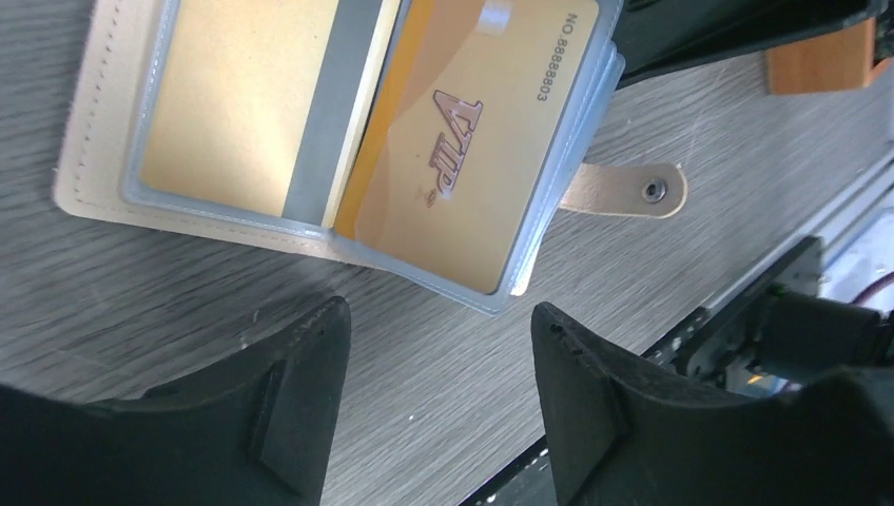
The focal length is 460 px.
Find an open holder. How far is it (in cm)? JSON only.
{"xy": [90, 137], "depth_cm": 10.4}
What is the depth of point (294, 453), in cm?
9.4
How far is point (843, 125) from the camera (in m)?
0.372
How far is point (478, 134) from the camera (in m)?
0.129
